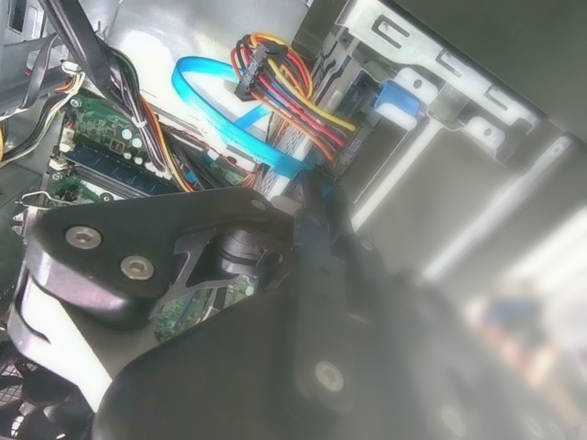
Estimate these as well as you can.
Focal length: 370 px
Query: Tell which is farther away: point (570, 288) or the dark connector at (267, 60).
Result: point (570, 288)
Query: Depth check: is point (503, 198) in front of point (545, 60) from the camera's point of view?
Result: no
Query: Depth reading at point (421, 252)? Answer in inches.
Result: about 8.6 inches
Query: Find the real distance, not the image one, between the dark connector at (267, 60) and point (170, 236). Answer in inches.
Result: about 3.4 inches
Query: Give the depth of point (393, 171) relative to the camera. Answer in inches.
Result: about 6.1 inches
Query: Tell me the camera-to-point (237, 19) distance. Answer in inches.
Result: about 10.3 inches
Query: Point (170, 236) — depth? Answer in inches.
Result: about 3.2 inches
